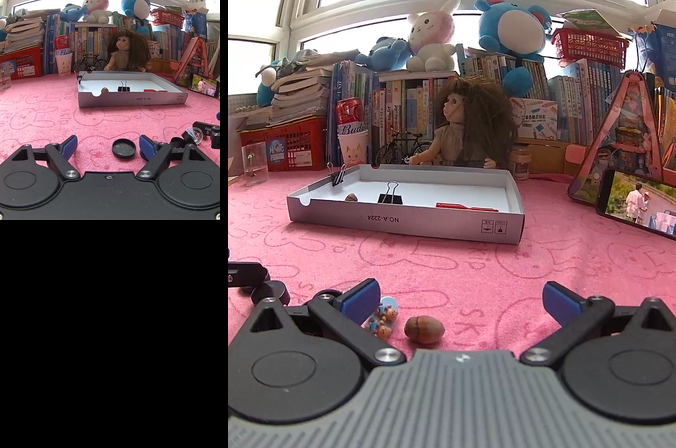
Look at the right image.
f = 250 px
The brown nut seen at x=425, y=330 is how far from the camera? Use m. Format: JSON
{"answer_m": 0.143}
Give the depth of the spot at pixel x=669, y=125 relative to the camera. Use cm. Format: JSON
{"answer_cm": 43.6}
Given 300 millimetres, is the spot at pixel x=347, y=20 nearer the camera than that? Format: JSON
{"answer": false}
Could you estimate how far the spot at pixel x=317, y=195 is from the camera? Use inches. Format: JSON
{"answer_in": 14.3}
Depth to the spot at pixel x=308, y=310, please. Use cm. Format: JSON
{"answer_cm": 7.9}
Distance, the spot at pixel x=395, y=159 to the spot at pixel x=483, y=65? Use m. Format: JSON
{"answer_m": 0.340}
